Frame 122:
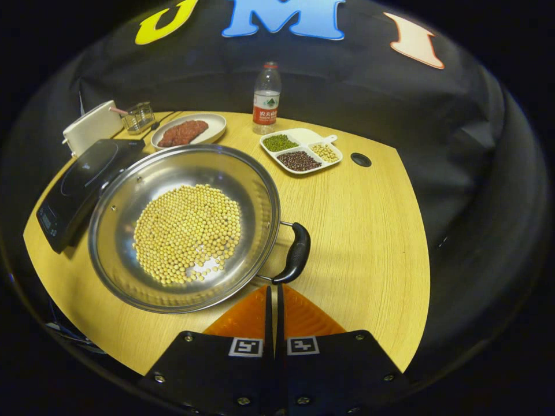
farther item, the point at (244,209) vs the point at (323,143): point at (323,143)
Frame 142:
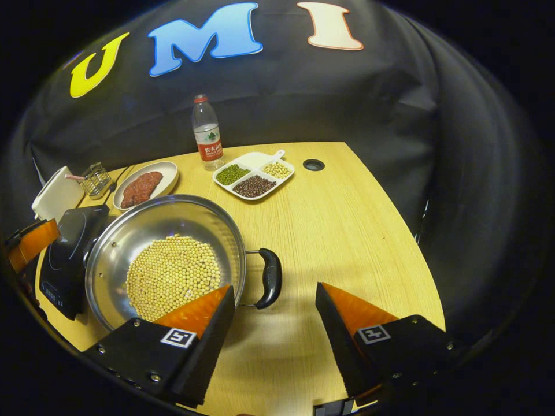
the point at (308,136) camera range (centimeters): 54.1
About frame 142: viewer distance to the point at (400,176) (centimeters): 57.7
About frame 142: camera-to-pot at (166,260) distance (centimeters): 26.6
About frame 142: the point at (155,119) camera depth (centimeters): 44.2
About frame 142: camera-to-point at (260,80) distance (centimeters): 39.5
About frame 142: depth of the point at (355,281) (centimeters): 23.2
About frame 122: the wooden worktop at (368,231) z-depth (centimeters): 28.3
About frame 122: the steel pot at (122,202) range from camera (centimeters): 21.9
